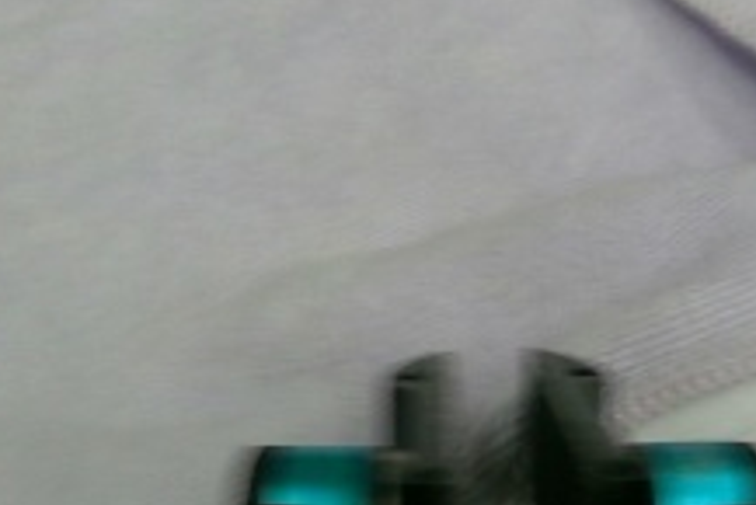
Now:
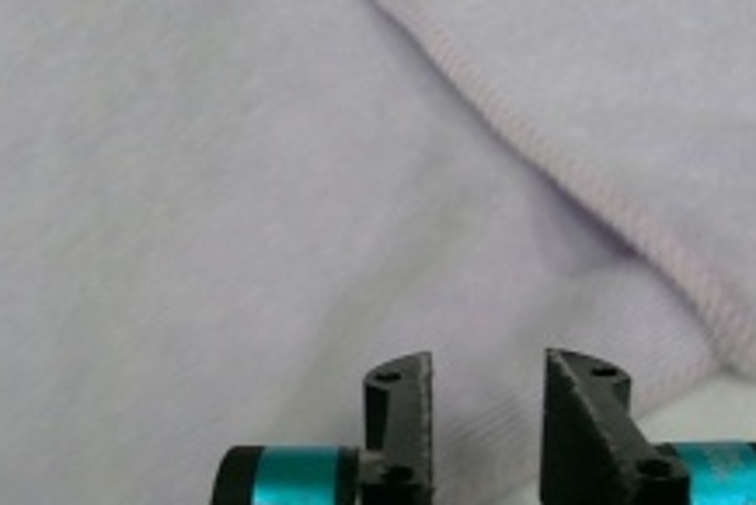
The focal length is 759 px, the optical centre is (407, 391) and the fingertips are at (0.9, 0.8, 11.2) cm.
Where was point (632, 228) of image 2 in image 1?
out of view
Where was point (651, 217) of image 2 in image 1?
out of view
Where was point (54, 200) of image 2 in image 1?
[235, 113]
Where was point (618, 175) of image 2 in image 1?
out of view
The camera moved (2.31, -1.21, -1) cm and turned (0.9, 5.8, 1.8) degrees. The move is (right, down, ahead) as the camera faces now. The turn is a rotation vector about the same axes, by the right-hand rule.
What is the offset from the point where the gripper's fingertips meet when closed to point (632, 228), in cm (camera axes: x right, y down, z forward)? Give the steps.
Match in image 1: out of view, so can't triangulate
Depth ≈ 14.7 cm
Right of the camera = (x − centre x) × depth ÷ focal length = (632 − 407) × 14.7 ÷ 759 = 4.4 cm
Down from the camera = (y − centre y) × depth ÷ focal length = (228 − 391) × 14.7 ÷ 759 = -3.2 cm
From the fingertips = (right, down, depth) − fingertips = (4.4, -3.2, 14.7) − (0.9, 0.8, 11.2) = (3.5, -4.0, 3.5) cm
Would the fingertips close on that exact spot? no
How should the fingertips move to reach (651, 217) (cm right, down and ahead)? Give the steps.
Match in image 1: out of view, so can't triangulate
Depth ≈ 14.7 cm
Right of the camera = (x − centre x) × depth ÷ focal length = (651 − 407) × 14.7 ÷ 759 = 4.7 cm
Down from the camera = (y − centre y) × depth ÷ focal length = (217 − 391) × 14.7 ÷ 759 = -3.4 cm
From the fingertips = (right, down, depth) − fingertips = (4.7, -3.4, 14.7) − (0.9, 0.8, 11.2) = (3.8, -4.2, 3.5) cm
Would the fingertips close on that exact spot? no
